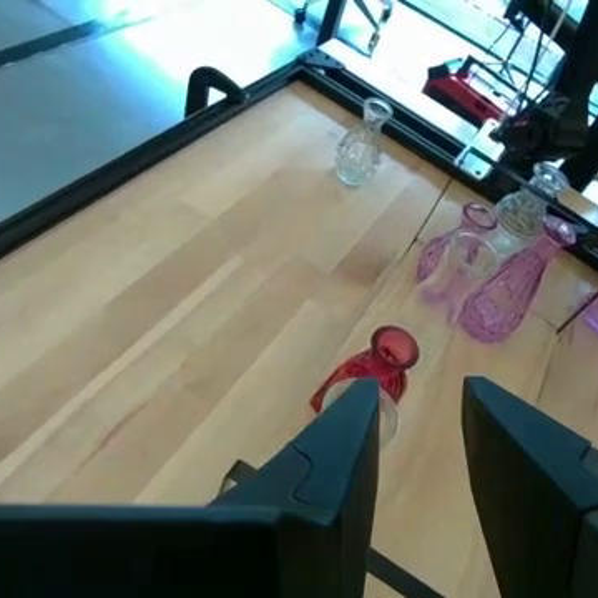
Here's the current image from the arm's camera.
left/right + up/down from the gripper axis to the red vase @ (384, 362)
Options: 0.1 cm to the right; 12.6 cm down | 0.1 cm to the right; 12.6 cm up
0.1 cm to the right; 12.6 cm down

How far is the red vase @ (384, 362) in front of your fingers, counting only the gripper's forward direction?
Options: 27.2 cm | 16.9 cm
27.2 cm

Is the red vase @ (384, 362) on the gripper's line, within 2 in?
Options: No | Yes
No

